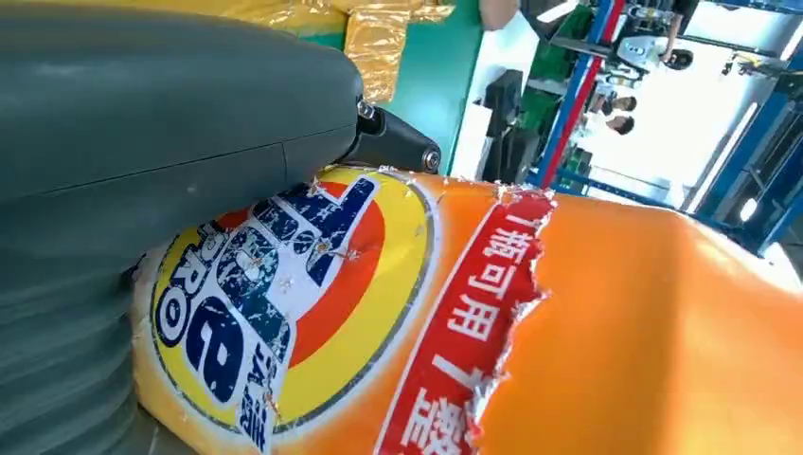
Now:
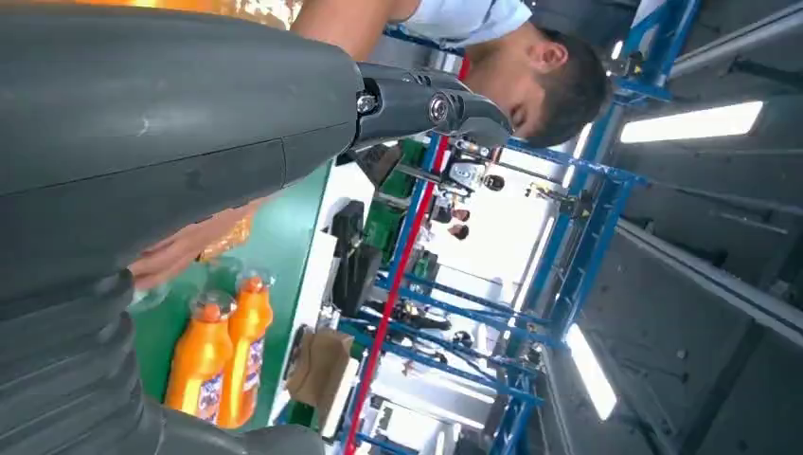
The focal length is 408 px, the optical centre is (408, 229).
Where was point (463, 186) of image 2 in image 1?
[634, 66]
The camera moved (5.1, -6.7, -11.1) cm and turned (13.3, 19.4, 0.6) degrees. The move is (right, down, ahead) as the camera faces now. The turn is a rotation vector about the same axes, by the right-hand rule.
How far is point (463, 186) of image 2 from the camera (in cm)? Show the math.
Match in image 1: (634, 66)
Lens distortion: small
Without the rotation = (634, 66) rotated by (-13.3, -19.4, -0.6) degrees = (468, 179)
Parallax in y = 179 - 186 = -7 px, too small to triangulate
Depth: about 385.9 cm
